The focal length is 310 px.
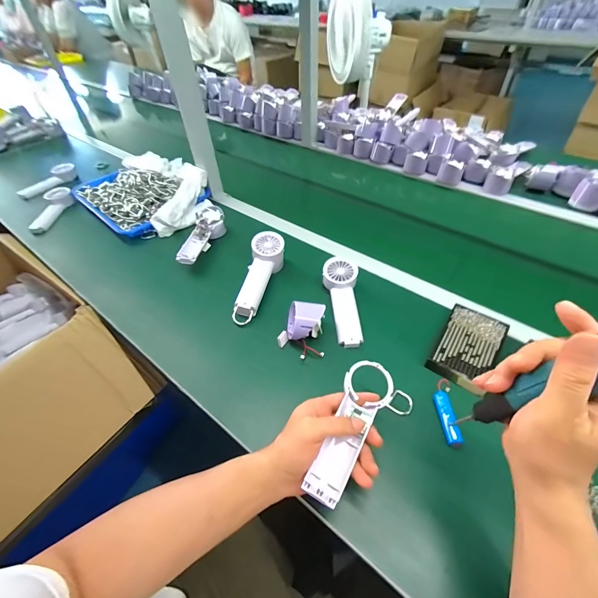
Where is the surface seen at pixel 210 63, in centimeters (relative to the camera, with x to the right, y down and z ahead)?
(-58.9, -157.4, 205.9)

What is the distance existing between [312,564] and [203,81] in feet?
5.558

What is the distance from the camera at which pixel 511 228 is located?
35.51 inches

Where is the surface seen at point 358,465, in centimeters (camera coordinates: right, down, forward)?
(6.6, 18.6, 34.3)

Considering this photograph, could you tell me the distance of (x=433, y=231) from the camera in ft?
3.694

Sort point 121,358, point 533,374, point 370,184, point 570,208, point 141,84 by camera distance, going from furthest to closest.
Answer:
point 141,84 > point 370,184 > point 570,208 > point 121,358 > point 533,374

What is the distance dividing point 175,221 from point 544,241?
98.1 centimetres

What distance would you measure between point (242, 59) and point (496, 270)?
80.16 inches

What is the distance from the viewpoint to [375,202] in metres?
1.160

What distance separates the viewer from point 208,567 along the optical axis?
45.2cm

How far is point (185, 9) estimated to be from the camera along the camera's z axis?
167.4cm

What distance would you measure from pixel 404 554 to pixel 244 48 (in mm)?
2509

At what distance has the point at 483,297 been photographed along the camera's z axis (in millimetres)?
1112

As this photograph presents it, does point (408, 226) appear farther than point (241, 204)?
Yes

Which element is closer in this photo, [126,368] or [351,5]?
[126,368]

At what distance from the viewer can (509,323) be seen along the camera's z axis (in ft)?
1.650

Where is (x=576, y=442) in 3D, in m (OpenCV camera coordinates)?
(0.192, 0.099, 0.210)

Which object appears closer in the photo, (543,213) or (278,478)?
(278,478)

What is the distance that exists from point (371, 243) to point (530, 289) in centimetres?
55.9

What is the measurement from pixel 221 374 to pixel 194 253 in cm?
43.5

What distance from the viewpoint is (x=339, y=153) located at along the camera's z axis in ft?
3.527

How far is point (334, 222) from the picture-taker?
1.252 meters

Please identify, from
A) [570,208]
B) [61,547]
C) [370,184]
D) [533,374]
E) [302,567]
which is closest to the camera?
[533,374]
